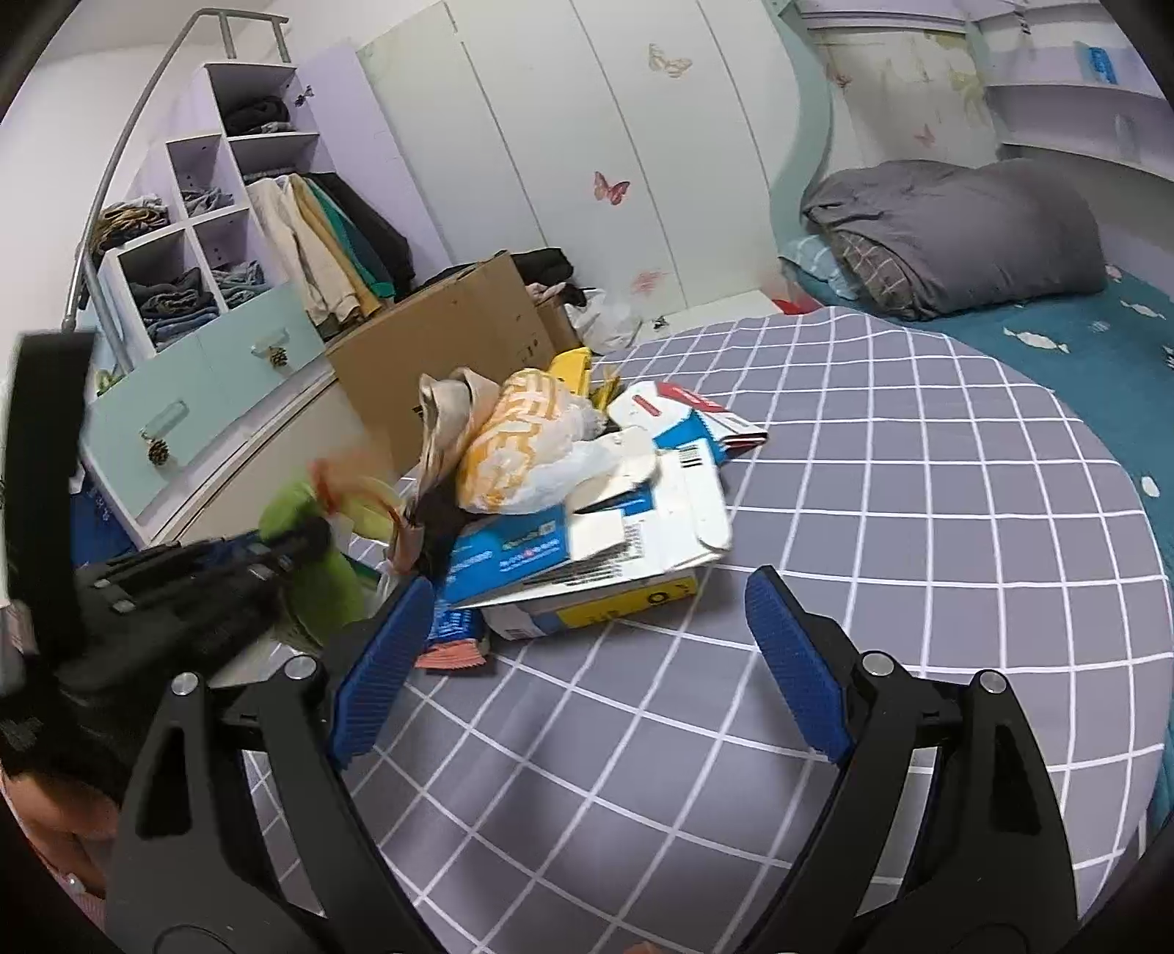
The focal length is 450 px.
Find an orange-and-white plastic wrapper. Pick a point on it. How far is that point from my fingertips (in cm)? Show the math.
Where the fingertips would meet: at (593, 576), depth: about 12.9 cm
Orange-and-white plastic wrapper: at (536, 448), depth: about 17.7 cm
Forward = object depth - fingertip depth = 17.7 - 12.9 = 4.8 cm
Right of the fingertips: about -2.2 cm
Down from the fingertips: about -3.8 cm
Distance = sqrt(forward^2 + right^2 + down^2) = sqrt(4.8^2 + (-2.2)^2 + (-3.8)^2) = 6.5 cm
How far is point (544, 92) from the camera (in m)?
1.147
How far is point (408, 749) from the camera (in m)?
0.164
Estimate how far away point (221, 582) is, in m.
0.093
